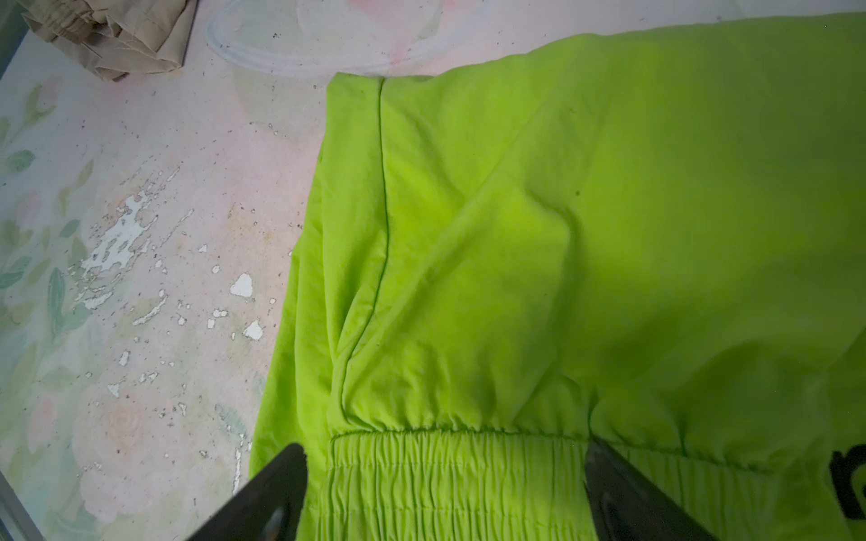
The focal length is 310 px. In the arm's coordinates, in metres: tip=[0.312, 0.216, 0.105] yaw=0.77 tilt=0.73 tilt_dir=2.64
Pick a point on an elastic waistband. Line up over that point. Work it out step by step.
Elastic waistband: at (449, 473)
Going straight down, the gripper lands at: (466, 418)
Offset right in the picture: about -0.008 m
Offset up in the picture: about -0.021 m
Picture right, in the arm's axes = (cos(yaw), sin(yaw)) = (cos(0.77), sin(0.77)) = (0.718, 0.696)
Picture up, in the arm's axes = (-sin(yaw), cos(yaw)) = (-0.696, 0.718)
Move = offset right * picture right + offset up * picture up = -0.008 * (0.718, 0.696) + (-0.021) * (-0.696, 0.718) = (0.009, -0.021) m
New position = tip + move = (0.312, 0.216) + (0.009, -0.021) = (0.321, 0.195) m
Distance to move = sqrt(0.009^2 + (-0.021)^2) = 0.023 m
Lined up to begin with (within 0.02 m)? 0.023 >= 0.02, so no
